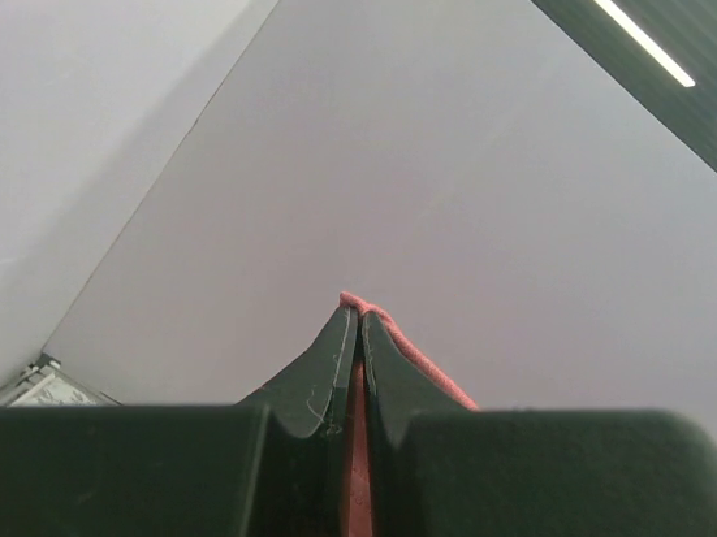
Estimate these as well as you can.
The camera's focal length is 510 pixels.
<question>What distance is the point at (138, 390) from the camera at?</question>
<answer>~94.5 centimeters</answer>
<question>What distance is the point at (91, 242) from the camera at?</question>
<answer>~76.5 centimeters</answer>
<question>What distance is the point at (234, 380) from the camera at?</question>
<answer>~93.8 centimeters</answer>
